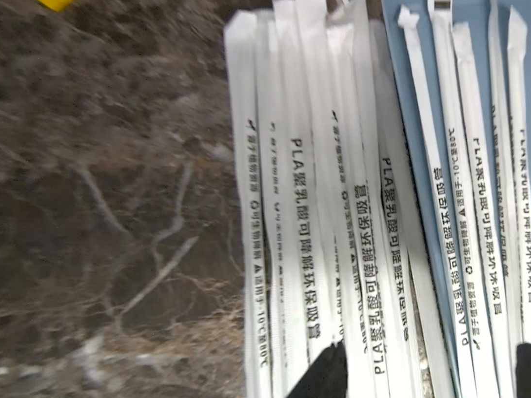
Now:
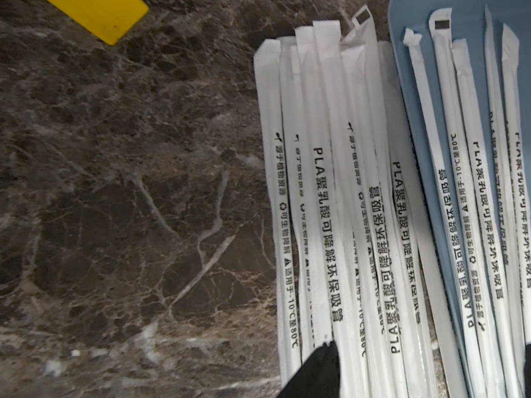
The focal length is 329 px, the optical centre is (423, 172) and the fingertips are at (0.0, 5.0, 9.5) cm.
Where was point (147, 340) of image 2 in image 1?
[90, 356]
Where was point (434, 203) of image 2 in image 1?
[427, 206]
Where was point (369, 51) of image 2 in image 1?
[358, 32]
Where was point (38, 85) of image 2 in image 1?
out of view
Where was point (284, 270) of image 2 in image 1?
[254, 278]
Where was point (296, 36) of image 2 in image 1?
[274, 9]
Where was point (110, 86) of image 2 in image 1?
[53, 58]
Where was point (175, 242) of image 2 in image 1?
[127, 243]
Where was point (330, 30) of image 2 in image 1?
[314, 4]
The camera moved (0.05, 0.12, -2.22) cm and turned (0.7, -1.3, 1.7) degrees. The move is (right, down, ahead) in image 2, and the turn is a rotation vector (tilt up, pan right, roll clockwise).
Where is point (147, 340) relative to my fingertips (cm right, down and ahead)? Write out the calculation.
Match in image 1: (90, 356)
Lens distortion: small
Corrected for the turn = (90, 356) rotated by (-0.7, 1.3, -1.7) degrees = (108, 367)
Shift in x = 108 − 147 = -39 px
Pixels from centre = 108 − 423 = -315 px
Depth = (focal length × move right − pixels from centre × move ahead) / shift = (329 × 0.05 − (-315) × (-2.22)) / (-39) = (16.45 − 699.3) / (-39) = -682.85 / (-39) = 17.5 cm
Right of the camera ≈ -14.7 cm
Down from the camera ≈ 8.4 cm
From the fingertips = (right, down, depth) − fingertips = (-14.7, 8.4, 17.5) − (0.0, 5.0, 9.5) = (-14.7, 3.4, 8.0) cm
Between the fingers? no
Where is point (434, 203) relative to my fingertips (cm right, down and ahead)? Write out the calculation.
Match in image 1: (427, 206)
Lens distortion: small
Corrected for the turn = (427, 206) rotated by (-0.7, 1.3, -1.7) degrees = (436, 210)
Shift in y = 210 − 203 = 7 px, too small to triangulate
Estimated depth ≈ 19.8 cm
Right of the camera = (x − centre x) × depth / focal length = (434 − 423) × 19.8 / 329 = 0.7 cm
Down from the camera = (y − centre y) × depth / focal length = (203 − 172) × 19.8 / 329 = 1.9 cm
From the fingertips = (right, down, depth) − fingertips = (0.7, 1.9, 19.8) − (0.0, 5.0, 9.5) = (0.7, -3.1, 10.3) cm
Between the fingers? no
